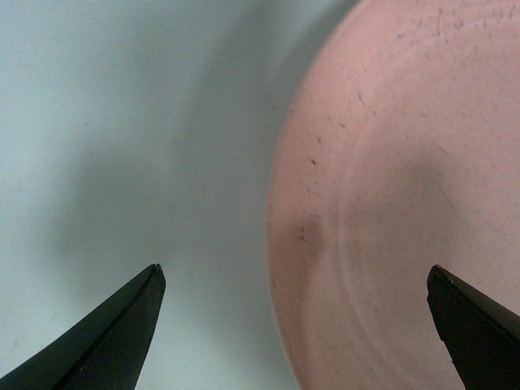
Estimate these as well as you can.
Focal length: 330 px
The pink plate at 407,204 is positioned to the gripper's right.
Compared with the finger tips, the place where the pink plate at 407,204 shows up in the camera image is higher.
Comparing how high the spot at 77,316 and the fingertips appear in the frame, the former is lower.
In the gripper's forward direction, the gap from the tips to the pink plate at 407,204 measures 1.7 in.
